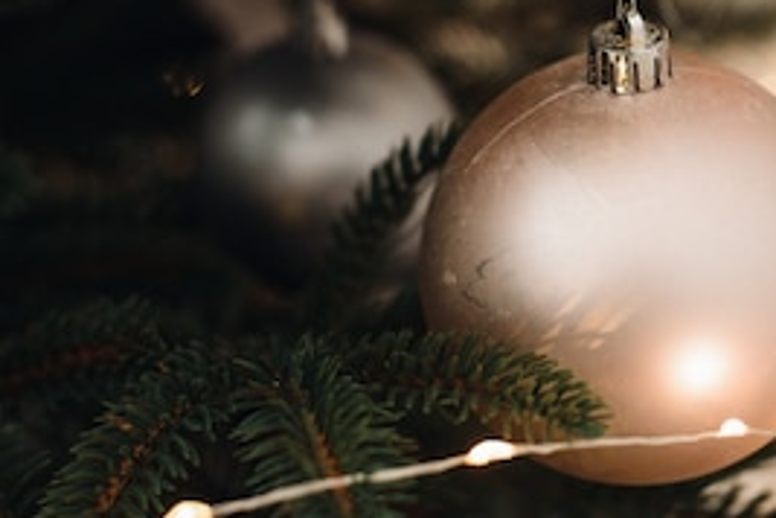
Q: Tell me which of the gray bauble and the glossy ball ornament seen at <646, 245> is more distant from the lens.
A: the gray bauble
Q: Would you mind estimating how wide the gray bauble is?
A: 2.4 inches
